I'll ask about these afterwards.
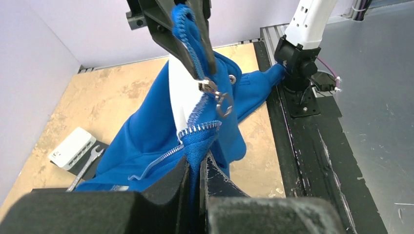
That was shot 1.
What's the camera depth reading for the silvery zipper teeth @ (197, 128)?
I'd estimate 4.9 inches.
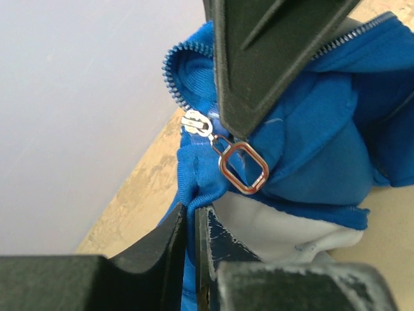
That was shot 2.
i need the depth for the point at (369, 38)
5.4 inches.
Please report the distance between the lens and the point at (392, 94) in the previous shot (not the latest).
Somewhere near 19.4 inches.
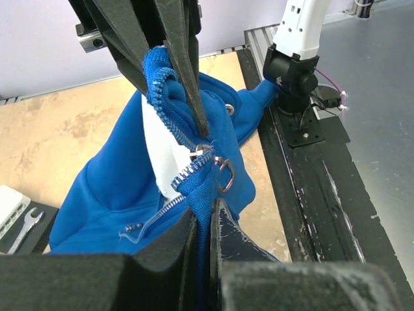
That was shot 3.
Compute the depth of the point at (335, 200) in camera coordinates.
Estimated at 17.9 inches.
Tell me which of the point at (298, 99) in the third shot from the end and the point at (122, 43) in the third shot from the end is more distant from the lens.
The point at (122, 43) in the third shot from the end.
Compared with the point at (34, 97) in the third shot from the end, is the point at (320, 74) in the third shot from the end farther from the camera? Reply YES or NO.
NO
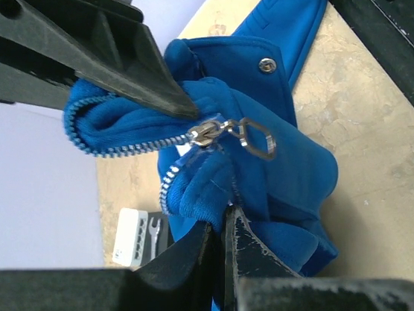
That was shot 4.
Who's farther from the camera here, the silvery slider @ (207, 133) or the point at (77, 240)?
the point at (77, 240)
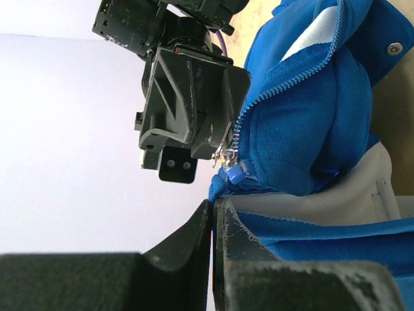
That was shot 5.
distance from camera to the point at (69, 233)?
That's 28.3 inches.
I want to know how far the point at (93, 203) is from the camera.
It's 29.9 inches away.
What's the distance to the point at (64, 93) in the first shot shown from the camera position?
Roughly 30.4 inches from the viewpoint.
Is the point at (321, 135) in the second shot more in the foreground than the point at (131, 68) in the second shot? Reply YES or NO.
YES
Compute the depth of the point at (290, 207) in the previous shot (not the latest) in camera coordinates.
Maybe 7.5 inches.
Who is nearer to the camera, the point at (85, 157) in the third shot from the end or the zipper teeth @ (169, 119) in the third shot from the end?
I'd say the zipper teeth @ (169, 119) in the third shot from the end.
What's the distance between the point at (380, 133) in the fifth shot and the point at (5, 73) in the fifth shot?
About 37.7 inches, straight-line.
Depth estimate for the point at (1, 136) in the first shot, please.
Estimated at 22.2 inches.
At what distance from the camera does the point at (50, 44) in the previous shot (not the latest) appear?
About 5.4 inches from the camera.
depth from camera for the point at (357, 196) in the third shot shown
About 17.6 inches.
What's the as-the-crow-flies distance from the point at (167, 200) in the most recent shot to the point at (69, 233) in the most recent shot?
I get 10.0 inches.
